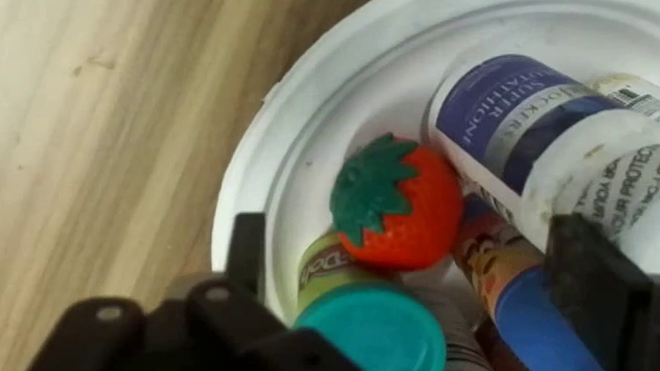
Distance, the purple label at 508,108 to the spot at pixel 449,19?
3.6 cm
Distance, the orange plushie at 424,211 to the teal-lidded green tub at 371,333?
4.2 cm
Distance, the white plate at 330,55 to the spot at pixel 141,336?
11.6 cm
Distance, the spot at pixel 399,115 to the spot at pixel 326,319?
7.7 cm
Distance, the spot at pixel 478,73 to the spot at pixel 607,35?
5.2 cm
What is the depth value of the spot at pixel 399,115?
23.1 cm
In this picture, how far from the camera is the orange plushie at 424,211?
20.7 cm
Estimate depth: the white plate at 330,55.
19.9 cm
